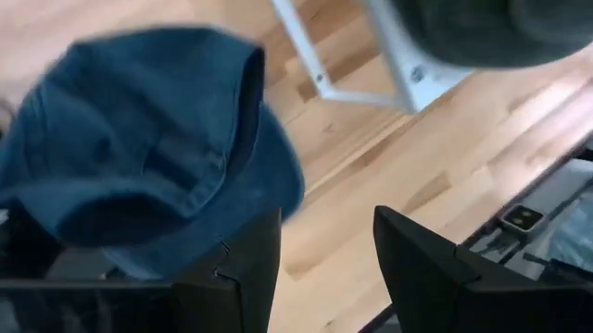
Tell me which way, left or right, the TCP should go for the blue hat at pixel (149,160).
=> left
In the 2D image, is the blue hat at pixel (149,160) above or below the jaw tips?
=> above
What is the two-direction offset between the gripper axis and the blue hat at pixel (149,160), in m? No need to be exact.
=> 0.14 meters left / 0.03 meters down
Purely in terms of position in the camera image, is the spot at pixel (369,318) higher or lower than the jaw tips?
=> lower
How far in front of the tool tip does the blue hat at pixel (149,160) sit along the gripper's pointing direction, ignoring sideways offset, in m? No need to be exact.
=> around 0.15 meters
